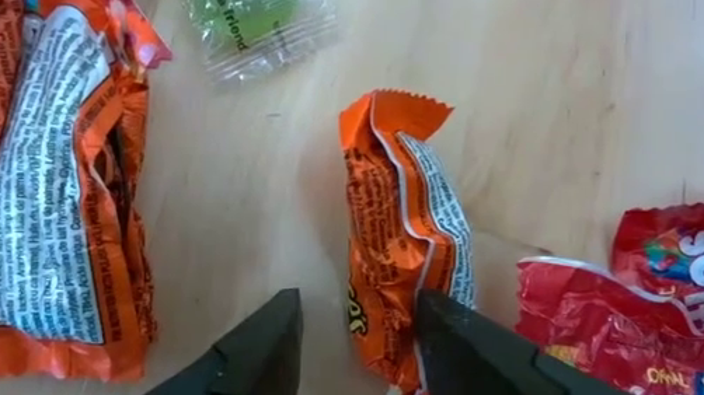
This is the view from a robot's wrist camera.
sideways offset of the orange candy packet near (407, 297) from fingertips - 9 millimeters to the right
in-hand camera vertical offset from the gripper's centerline to the orange candy packet - 7 millimeters up
the orange candy packet camera distance - 101 millimeters
